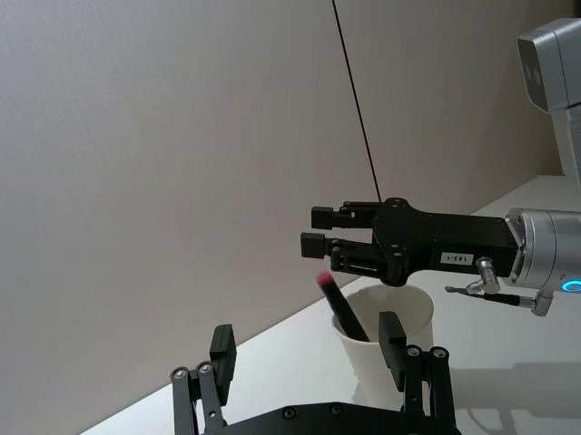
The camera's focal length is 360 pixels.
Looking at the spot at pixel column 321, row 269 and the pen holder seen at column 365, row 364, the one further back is the spot at pixel column 321, row 269.
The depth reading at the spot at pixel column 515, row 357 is 0.360 m.
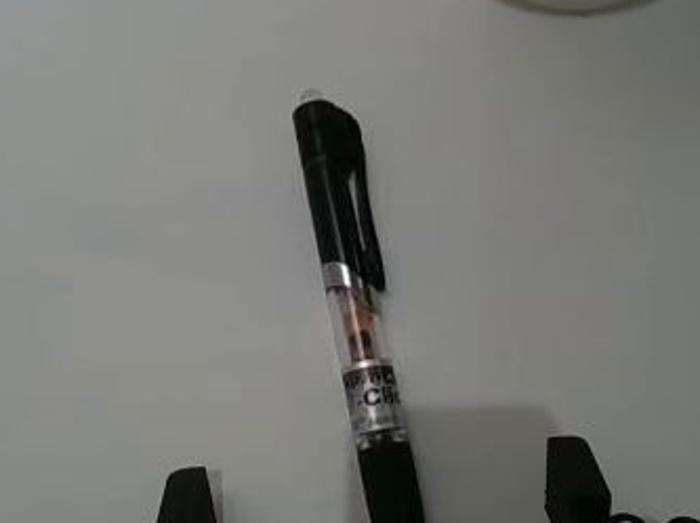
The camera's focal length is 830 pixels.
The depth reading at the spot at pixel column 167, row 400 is 0.193 m.
